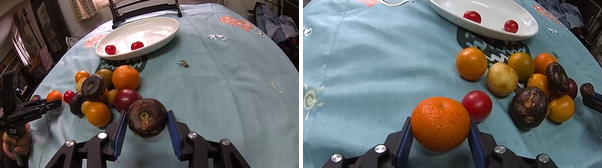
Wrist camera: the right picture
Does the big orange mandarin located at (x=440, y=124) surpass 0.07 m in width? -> no
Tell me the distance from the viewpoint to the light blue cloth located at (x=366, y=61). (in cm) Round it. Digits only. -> 18
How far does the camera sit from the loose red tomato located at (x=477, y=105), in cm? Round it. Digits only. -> 13
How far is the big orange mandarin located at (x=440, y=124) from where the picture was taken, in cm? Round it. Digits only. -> 10
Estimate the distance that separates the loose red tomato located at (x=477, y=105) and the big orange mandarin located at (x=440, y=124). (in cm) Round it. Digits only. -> 5
